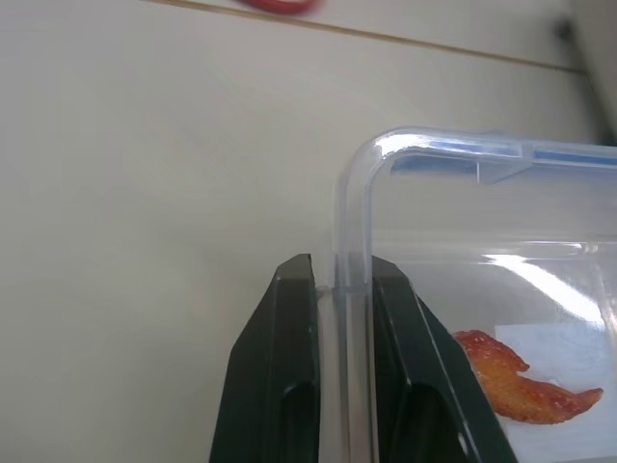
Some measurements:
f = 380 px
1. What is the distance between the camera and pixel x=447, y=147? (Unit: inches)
approx. 4 inches
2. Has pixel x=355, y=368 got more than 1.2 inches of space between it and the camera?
yep
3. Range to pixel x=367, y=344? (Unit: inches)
approx. 3 inches
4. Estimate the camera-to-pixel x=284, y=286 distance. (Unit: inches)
approx. 3 inches
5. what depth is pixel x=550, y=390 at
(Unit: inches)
approx. 6 inches
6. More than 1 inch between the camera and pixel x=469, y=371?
yep
